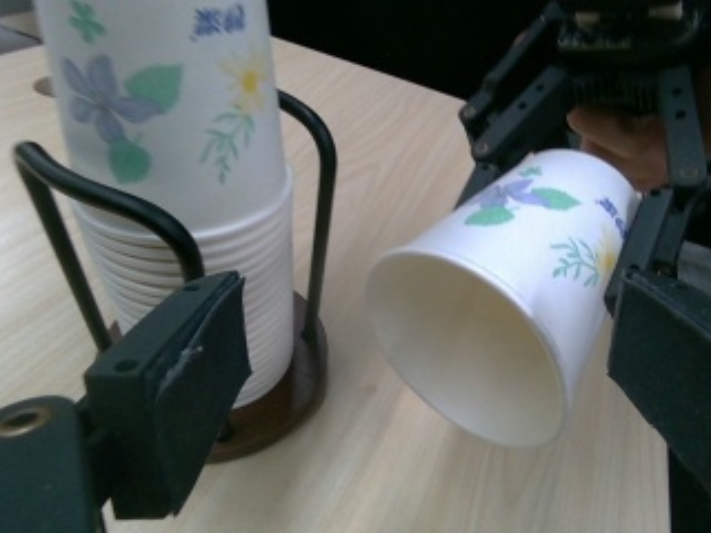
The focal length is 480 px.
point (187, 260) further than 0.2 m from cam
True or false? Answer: false
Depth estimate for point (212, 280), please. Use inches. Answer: 3.6 in
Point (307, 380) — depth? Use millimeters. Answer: 231 mm
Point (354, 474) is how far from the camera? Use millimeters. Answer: 213 mm
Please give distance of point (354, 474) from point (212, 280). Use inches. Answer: 6.0 in
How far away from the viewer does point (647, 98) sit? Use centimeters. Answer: 17.1 cm
